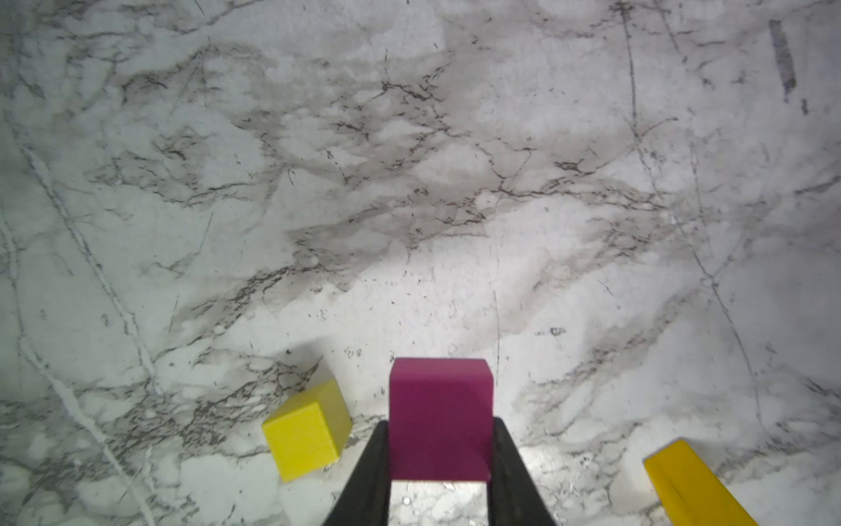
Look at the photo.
Determine the physical width of the magenta cube at pixel (439, 389).
A) 86 millimetres
B) 29 millimetres
C) 50 millimetres
D) 148 millimetres
B
What distance separates the magenta cube at pixel (439, 389) from the camera?
A) 83 millimetres
B) 162 millimetres
A
Depth to the yellow cube at pixel (308, 428), please.
A) 878 millimetres
B) 264 millimetres
C) 145 millimetres
D) 482 millimetres
C
